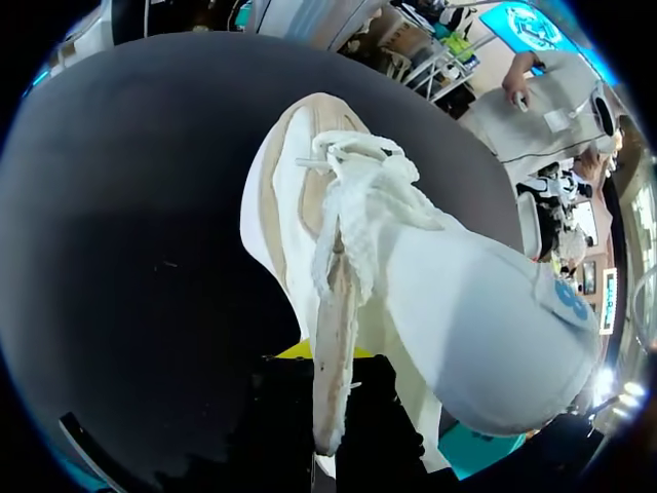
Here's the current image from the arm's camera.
If you stretched a string from the spot at (x=218, y=159) straight to the spot at (x=303, y=71), how long would it be? Answer: 17.8 cm
If you stretched a string from the spot at (x=387, y=98) straight to the spot at (x=330, y=227), how long would it be? Answer: 32.2 cm
If you stretched a string from the spot at (x=280, y=297) straight to the spot at (x=292, y=95), how long would it be? Answer: 21.6 cm
Compute the depth difference, the spot at (x=303, y=71) minus the spot at (x=330, y=227). Answer: 13.4 cm
